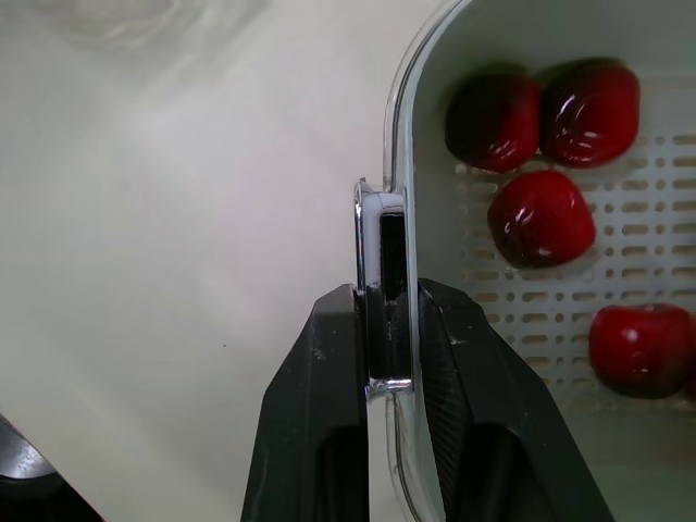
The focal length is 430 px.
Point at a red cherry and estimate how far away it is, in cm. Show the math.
Pixel: (539, 218)
Opposite edges: (522, 176), (557, 265)
Size in pixels = √((557 − 522)² + (265 − 176)²) = 96 px
Real size ≈ 3.2 cm
Depth = focal length × real size / size in pixels = 430 × 3.2 / 96 = 14.3 cm
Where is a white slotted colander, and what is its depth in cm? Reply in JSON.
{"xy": [660, 223], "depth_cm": 15.2}
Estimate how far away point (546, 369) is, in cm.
15.6
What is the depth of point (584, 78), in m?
0.124
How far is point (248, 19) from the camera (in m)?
0.169
